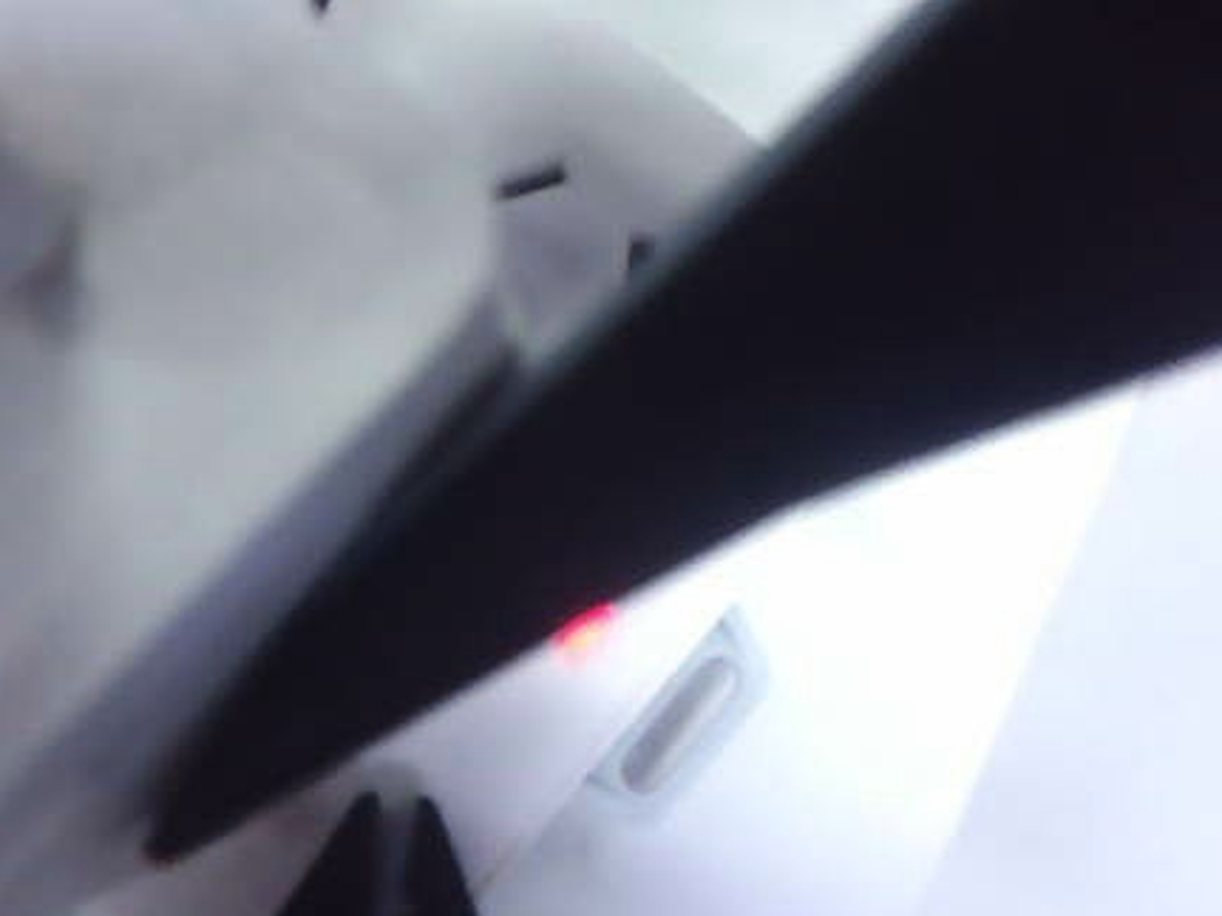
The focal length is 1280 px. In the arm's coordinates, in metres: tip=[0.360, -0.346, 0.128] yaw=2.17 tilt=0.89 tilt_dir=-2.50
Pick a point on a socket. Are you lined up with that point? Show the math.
Socket: at (679, 724)
Going straight down, the gripper lands at: (394, 811)
Gap right in the picture ≈ 0.023 m
Gap up in the picture ≈ 0.007 m
Picture right, in the arm's axes = (cos(yaw), sin(yaw)) = (cos(2.17), sin(2.17)) = (-0.564, 0.826)
Picture up, in the arm's axes = (-sin(yaw), cos(yaw)) = (-0.826, -0.564)
Move = gap right × picture right + gap up × picture up = 0.023 × (-0.564, 0.826) + 0.007 × (-0.826, -0.564) = (-0.019, 0.015) m
Goal = tip + move = (0.360, -0.346) + (-0.019, 0.015) = (0.341, -0.331) m
Length of the move = √((-0.019)² + 0.015²) = 0.024 m
Lined up (within 0.02 m)? 0.024 ≥ 0.02, so no
